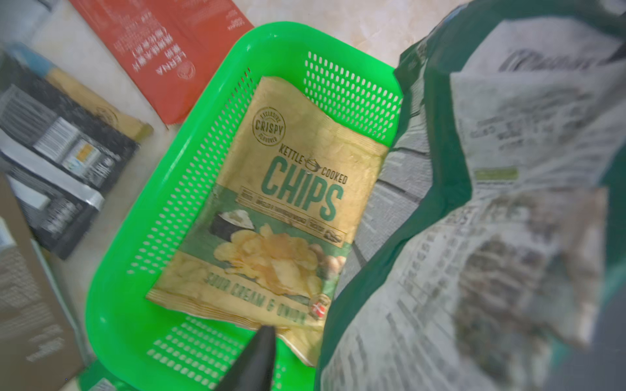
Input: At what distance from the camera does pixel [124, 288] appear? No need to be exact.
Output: 8 inches
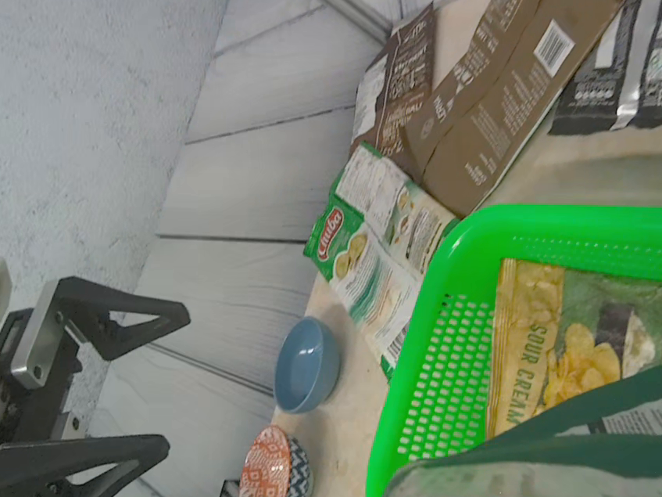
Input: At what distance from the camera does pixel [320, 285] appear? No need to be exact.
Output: 30 inches
